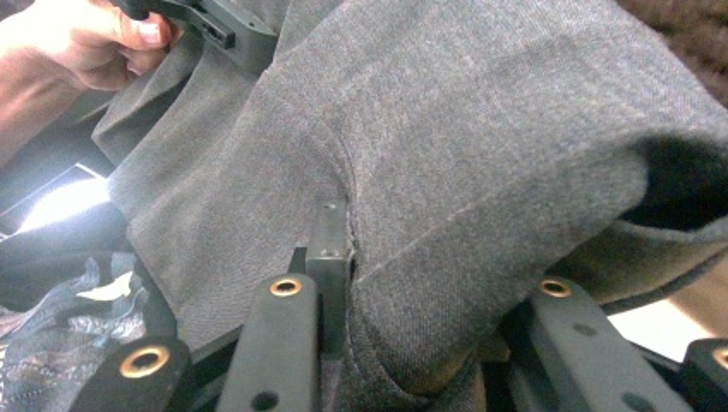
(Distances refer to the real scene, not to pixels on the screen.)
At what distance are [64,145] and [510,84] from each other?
420mm

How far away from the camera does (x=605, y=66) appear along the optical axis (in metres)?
0.062

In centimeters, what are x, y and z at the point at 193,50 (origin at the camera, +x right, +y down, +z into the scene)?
(-9.4, -8.6, 20.5)

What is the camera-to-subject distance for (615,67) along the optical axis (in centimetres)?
6.2

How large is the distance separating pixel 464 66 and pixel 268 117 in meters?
0.072

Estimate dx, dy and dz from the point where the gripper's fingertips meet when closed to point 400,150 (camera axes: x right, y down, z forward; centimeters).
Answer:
(-0.1, -1.8, -3.3)

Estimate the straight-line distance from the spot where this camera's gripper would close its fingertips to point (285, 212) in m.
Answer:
0.035

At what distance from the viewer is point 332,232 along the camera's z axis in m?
0.083

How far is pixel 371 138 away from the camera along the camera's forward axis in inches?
3.45

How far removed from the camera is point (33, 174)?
0.350 meters

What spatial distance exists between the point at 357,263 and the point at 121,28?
191mm

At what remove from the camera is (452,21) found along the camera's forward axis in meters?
0.084

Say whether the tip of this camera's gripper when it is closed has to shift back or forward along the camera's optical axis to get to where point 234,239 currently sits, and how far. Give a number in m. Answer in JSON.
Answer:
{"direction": "forward", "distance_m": 0.026}

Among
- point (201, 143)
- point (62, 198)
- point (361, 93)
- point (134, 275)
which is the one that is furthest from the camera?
point (62, 198)

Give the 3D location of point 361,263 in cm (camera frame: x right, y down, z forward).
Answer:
(0.0, 1.2, 7.7)

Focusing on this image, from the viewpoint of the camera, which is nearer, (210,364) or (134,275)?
(210,364)

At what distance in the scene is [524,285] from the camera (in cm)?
6.2

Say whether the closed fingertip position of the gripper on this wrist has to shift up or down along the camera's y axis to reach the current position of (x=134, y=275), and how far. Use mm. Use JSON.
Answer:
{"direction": "down", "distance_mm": 38}

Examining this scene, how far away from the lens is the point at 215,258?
14.7 centimetres

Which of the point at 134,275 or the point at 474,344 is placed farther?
the point at 134,275

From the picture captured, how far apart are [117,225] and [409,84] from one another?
284 mm

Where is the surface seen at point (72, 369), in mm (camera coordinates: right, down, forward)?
(-149, 84, 190)

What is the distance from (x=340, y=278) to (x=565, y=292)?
42 mm

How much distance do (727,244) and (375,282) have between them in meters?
0.062

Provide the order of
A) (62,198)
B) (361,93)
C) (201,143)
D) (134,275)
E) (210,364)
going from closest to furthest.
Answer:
(210,364), (361,93), (201,143), (134,275), (62,198)

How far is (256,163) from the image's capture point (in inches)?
5.21

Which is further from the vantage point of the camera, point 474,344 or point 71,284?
point 71,284
